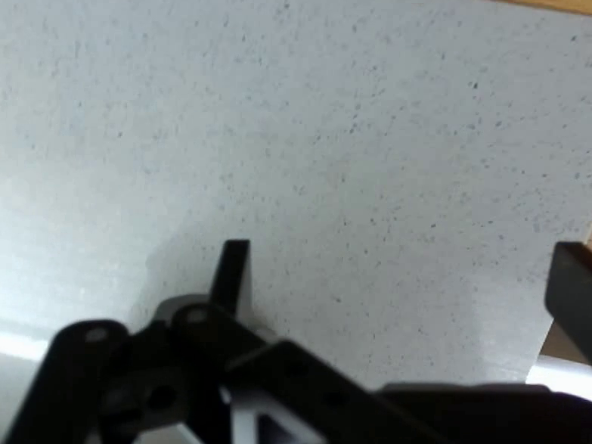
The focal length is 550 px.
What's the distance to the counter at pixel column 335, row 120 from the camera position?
approx. 41.7 cm
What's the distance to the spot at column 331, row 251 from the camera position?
approx. 46.9 cm
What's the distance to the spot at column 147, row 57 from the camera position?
approx. 42.0 cm
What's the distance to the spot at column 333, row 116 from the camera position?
approx. 41.6 cm
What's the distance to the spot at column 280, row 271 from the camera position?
approx. 48.6 cm
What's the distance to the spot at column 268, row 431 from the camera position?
approx. 10.0 cm
